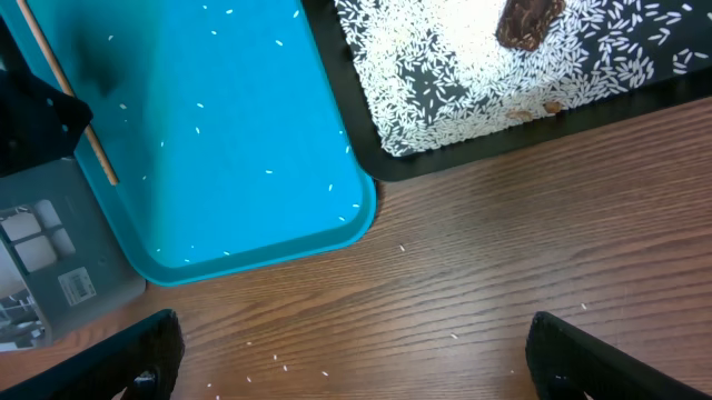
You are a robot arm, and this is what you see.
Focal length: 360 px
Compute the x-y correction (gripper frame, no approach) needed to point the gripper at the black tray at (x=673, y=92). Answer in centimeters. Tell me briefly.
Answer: The gripper should go 19 centimeters right and 4 centimeters up.
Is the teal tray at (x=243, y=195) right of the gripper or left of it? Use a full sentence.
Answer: Relative to the end effector, the teal tray at (x=243, y=195) falls on the left.
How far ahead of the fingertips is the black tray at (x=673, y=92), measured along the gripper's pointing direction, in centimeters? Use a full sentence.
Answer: Depth-wise, along the approach, the black tray at (x=673, y=92) lies in front of the fingers by 15 centimeters.
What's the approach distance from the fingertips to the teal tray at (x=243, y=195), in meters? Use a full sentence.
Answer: Ignoring sideways offset, the teal tray at (x=243, y=195) is ahead of the fingertips along the tool axis by 0.24 meters.
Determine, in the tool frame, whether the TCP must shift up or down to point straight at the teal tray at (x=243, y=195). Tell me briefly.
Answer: Go down.
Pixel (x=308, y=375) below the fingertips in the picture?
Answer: Yes.
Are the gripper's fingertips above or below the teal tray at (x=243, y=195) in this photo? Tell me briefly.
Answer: In the photo, the gripper's fingertips are below the teal tray at (x=243, y=195).
